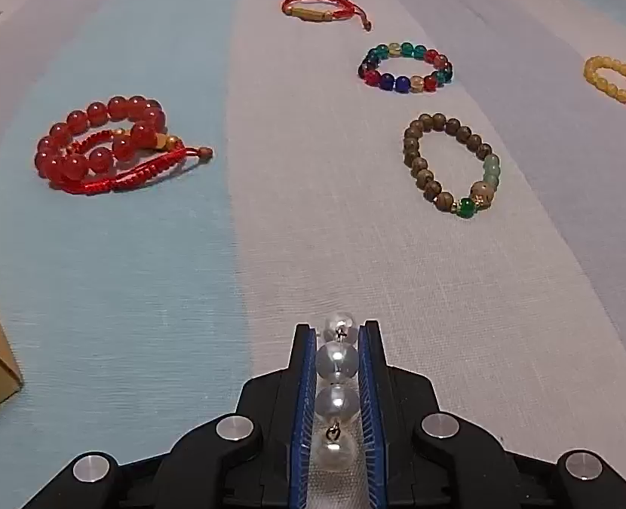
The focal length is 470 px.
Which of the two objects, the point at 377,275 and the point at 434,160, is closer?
the point at 377,275

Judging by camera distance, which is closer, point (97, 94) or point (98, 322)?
point (98, 322)

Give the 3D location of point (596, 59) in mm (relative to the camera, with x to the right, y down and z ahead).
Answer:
(246, -168, 323)

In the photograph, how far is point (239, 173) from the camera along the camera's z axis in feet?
0.732

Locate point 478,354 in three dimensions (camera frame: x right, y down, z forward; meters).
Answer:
(0.062, 0.039, 0.165)

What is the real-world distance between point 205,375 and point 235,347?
1.6 cm

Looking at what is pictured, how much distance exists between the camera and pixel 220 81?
0.914ft

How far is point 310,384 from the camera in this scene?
0.335 ft

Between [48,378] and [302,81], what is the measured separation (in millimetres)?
222

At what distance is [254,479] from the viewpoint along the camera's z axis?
7.0 centimetres

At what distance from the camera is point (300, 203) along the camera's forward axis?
0.211 metres

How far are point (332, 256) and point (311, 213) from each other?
0.025 m

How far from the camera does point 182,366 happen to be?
16.3 cm

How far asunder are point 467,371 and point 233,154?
0.153 m

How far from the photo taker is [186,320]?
0.572 feet

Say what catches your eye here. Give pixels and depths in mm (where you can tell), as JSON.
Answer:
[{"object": "pearl strand", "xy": [337, 384]}, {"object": "bed", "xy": [603, 262], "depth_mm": 191}]

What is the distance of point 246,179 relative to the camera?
0.221 meters
